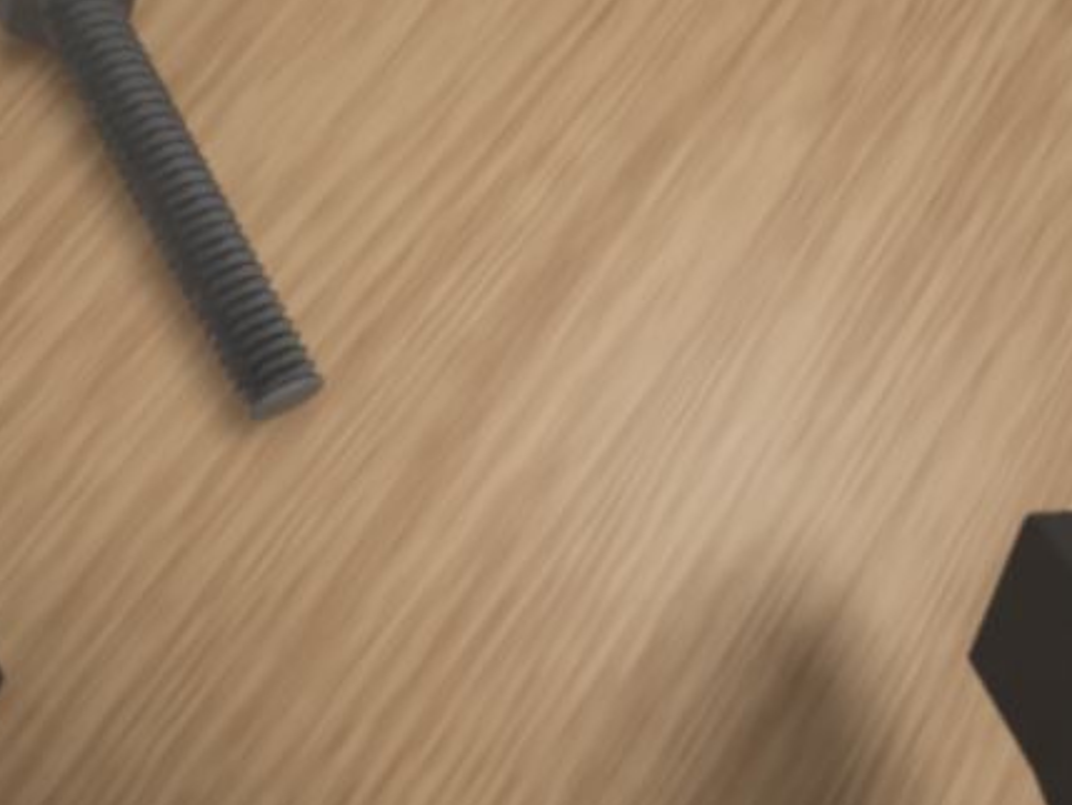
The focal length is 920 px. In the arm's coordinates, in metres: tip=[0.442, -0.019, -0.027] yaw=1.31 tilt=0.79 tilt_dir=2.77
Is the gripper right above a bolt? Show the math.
Bolt: pixel (78, 3)
Spot straight below the gripper: (466, 597)
Error right in the image ≈ -0.045 m
Error up in the image ≈ 0.070 m
Image right, in the arm's axes = (cos(yaw), sin(yaw)) = (cos(1.31), sin(1.31)) = (0.258, 0.966)
Image up, in the arm's axes = (-sin(yaw), cos(yaw)) = (-0.966, 0.258)
Move = error right * image right + error up * image up = -0.045 * (0.258, 0.966) + 0.070 * (-0.966, 0.258) = (-0.079, -0.025) m
Goal = tip + move = (0.442, -0.019) + (-0.079, -0.025) = (0.363, -0.044) m
Distance to move = sqrt((-0.079)^2 + (-0.025)^2) = 0.083 m
Lined up (within 0.02 m)? 0.083 >= 0.02, so no
